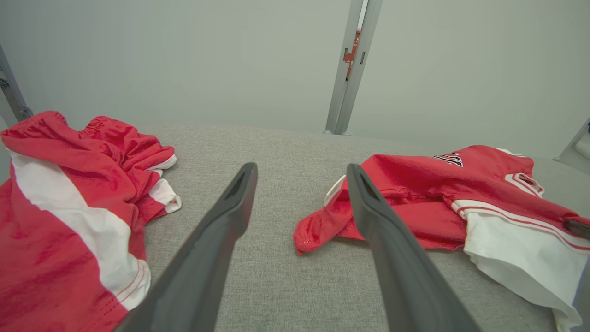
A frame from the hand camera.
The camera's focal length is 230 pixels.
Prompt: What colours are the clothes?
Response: Red and white

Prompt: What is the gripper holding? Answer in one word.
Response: Nothing

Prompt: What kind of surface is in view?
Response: A grey, fabric-like surface

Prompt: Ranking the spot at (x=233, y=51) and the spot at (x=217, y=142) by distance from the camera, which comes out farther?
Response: The spot at (x=233, y=51).

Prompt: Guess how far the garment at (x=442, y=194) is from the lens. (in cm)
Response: 26.0 centimeters.

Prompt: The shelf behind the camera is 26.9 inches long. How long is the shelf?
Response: 26.9 inches

